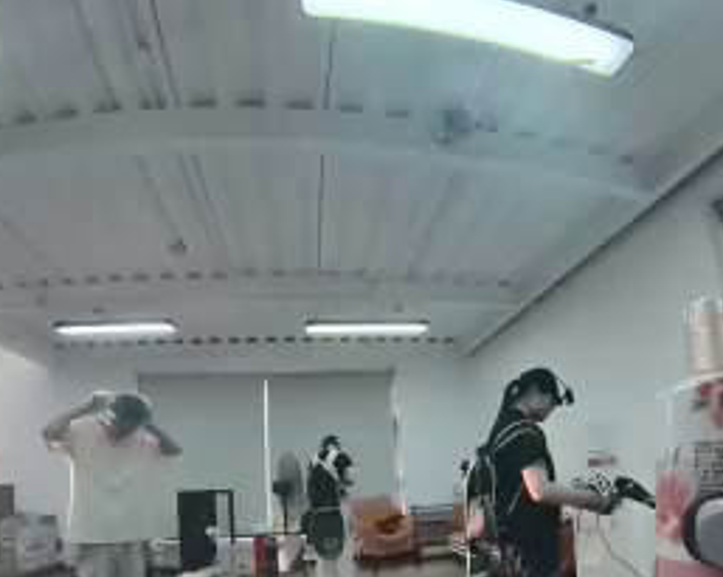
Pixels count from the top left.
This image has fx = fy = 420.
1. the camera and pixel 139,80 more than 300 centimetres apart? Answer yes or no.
No.
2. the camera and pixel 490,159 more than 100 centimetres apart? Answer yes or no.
Yes.
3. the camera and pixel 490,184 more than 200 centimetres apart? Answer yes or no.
Yes.
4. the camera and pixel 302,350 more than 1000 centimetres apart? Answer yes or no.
No.
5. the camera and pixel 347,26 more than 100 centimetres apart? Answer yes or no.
Yes.
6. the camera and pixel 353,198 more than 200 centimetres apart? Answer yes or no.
Yes.
